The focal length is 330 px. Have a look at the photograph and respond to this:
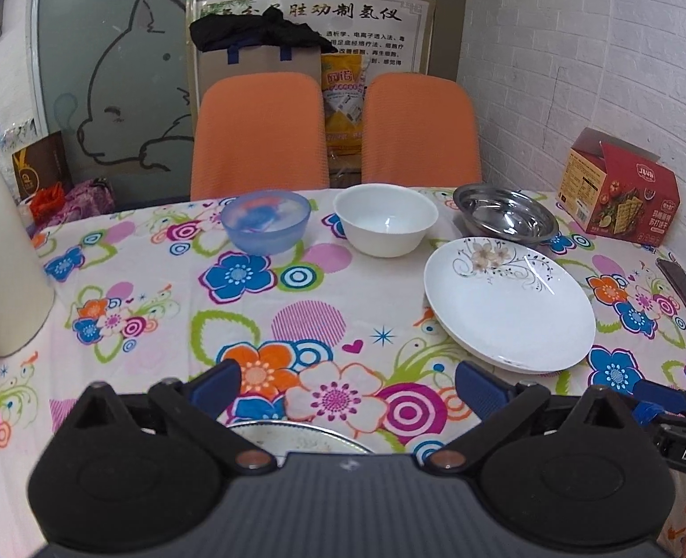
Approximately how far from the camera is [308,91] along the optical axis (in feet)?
2.501

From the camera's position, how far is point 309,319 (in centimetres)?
29.3

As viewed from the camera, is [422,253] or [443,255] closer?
[443,255]

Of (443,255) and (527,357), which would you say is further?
(443,255)

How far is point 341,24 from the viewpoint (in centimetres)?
100.8

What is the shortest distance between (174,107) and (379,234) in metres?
1.311

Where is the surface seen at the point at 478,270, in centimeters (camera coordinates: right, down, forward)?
(14.7, -0.9, 34.1)

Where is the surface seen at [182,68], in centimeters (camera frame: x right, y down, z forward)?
(-66.4, -86.1, 104.1)

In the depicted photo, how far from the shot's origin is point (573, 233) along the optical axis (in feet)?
1.445

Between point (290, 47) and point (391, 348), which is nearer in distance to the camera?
point (391, 348)

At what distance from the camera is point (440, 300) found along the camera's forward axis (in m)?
0.303

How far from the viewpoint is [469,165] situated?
3.059 ft

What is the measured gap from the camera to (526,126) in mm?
841

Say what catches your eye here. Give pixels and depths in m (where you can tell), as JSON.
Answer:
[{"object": "flower sprig", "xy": [490, 259], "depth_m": 0.348}, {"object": "red cracker box", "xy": [617, 190], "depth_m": 0.383}, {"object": "dark phone", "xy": [680, 282]}, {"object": "white bowl", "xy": [385, 224]}, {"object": "steel bowl", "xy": [505, 213], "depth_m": 0.415}, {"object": "cream thermos", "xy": [13, 271]}]

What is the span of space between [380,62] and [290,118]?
646 mm

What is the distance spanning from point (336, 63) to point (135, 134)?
919 millimetres

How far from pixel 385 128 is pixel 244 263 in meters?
0.686

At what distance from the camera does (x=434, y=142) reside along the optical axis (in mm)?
896
